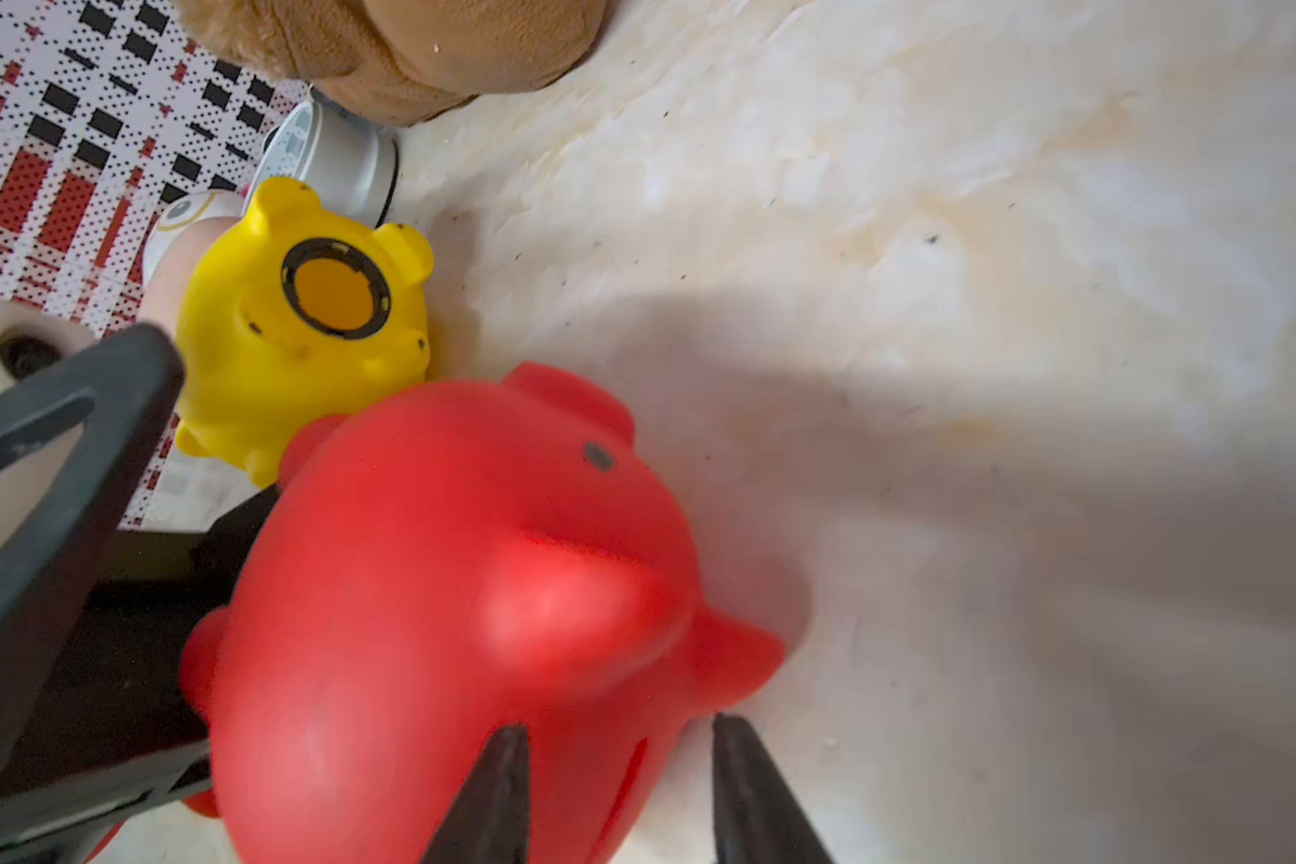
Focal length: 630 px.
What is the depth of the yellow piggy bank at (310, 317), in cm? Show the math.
Actual size ≈ 10.8 cm
Edges: (247, 472), (351, 220)
Size in the image = sqrt((351 - 247)^2 + (472 - 220)^2) = 273 px
Distance = focal length * actual size / size in the image = 630 * 10.8 / 273 = 24.9 cm
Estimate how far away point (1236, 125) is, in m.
0.129
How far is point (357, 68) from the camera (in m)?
0.324
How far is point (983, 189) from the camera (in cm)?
16.0
